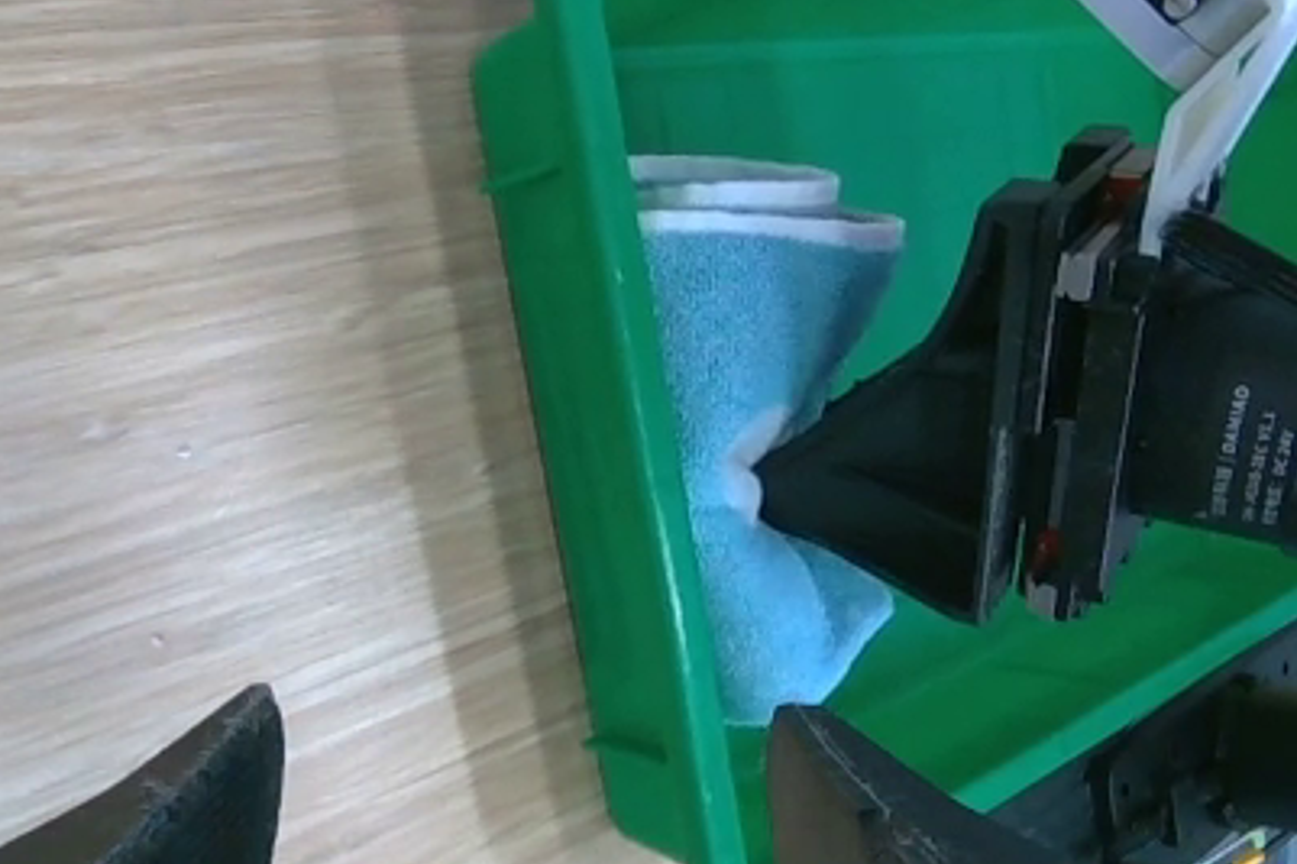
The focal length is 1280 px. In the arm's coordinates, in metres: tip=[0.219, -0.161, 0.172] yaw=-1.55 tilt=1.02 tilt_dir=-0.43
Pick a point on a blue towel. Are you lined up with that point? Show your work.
Blue towel: at (764, 299)
Spot straight below the gripper: (119, 636)
Error right in the image ≈ 0.144 m
Error up in the image ≈ 0.081 m
Image right, in the arm's axes = (cos(yaw), sin(yaw)) = (cos(-1.55), sin(-1.55)) = (0.021, -1.000)
Image up, in the arm's axes = (-sin(yaw), cos(yaw)) = (1.000, 0.021)
Move = error right × image right + error up × image up = 0.144 × (0.021, -1.000) + 0.081 × (1.000, 0.021) = (0.084, -0.142) m
Target = tip + move = (0.219, -0.161) + (0.084, -0.142) = (0.303, -0.303) m
Length of the move = √(0.084² + (-0.142)²) = 0.165 m
Lined up (within 0.02 m)? 0.165 ≥ 0.02, so no
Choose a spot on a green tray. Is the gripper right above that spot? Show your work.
Green tray: at (916, 63)
Spot straight below the gripper: (119, 636)
Error right in the image ≈ 0.266 m
Error up in the image ≈ 0.184 m
Image right, in the arm's axes = (cos(yaw), sin(yaw)) = (cos(-1.55), sin(-1.55)) = (0.021, -1.000)
Image up, in the arm's axes = (-sin(yaw), cos(yaw)) = (1.000, 0.021)
Move = error right × image right + error up × image up = 0.266 × (0.021, -1.000) + 0.184 × (1.000, 0.021) = (0.190, -0.262) m
Target = tip + move = (0.219, -0.161) + (0.190, -0.262) = (0.409, -0.423) m
Length of the move = √(0.190² + (-0.262)²) = 0.324 m
Lined up (within 0.02 m)? 0.324 ≥ 0.02, so no
